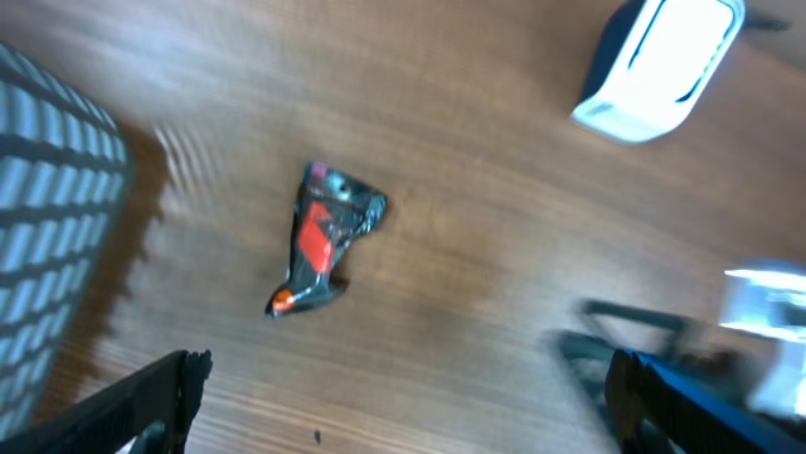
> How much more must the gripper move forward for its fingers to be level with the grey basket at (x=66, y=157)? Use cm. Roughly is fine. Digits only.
15
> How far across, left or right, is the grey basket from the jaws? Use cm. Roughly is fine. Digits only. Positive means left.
19
